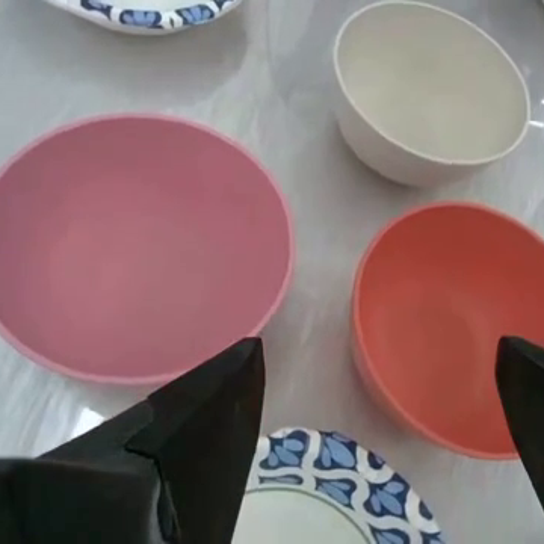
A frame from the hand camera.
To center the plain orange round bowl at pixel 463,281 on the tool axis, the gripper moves 85 mm right and 73 mm down.
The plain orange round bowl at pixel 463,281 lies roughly 269 mm from the fingertips.
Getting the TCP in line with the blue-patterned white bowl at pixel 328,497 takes 14 mm left and 164 mm down.
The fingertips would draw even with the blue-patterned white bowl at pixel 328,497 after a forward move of 127 mm.
